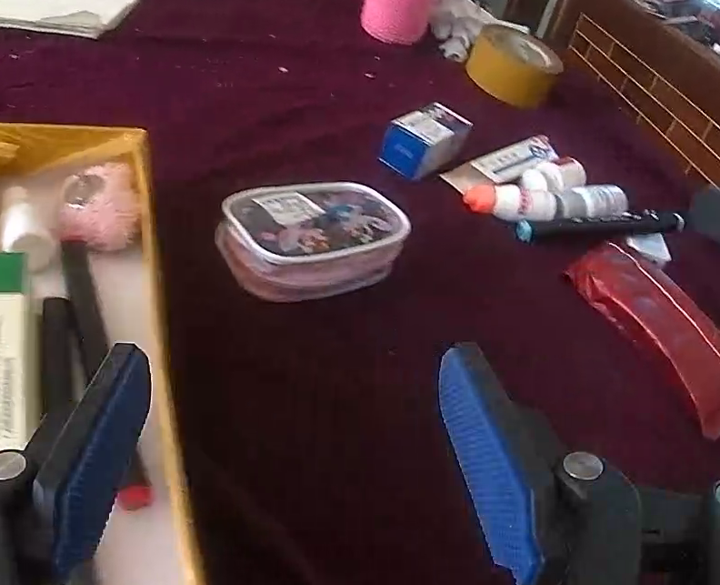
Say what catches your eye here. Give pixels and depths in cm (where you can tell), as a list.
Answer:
- red packet (659,334): 32.3 cm
- clear cartoon-print case (309,239)
- tape roll (514,62): 54.8 cm
- maroon tablecloth (287,90): 45.1 cm
- yellow tray (160,289)
- small white bottle (26,226): 23.1 cm

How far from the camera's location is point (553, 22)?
1454 mm

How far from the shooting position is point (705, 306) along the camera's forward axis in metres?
0.403

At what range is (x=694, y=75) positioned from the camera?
99.3cm

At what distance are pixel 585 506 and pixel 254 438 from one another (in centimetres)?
17.9

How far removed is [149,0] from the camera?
20.63 inches

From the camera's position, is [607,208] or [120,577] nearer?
[120,577]

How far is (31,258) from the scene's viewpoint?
235 millimetres

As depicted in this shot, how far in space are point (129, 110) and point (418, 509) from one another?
0.332 m

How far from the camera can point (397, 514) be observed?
22.5 centimetres

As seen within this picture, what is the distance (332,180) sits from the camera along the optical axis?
377mm

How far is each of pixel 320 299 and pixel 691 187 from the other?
1.618 ft

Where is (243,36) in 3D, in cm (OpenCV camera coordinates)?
(-11.4, -25.4, 50.7)

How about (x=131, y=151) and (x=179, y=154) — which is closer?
(x=131, y=151)

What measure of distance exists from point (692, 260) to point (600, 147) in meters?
0.176

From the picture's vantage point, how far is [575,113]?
609mm

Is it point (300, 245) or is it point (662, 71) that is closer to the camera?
point (300, 245)

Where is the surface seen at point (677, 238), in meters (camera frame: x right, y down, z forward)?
(0.304, -0.040, 0.469)
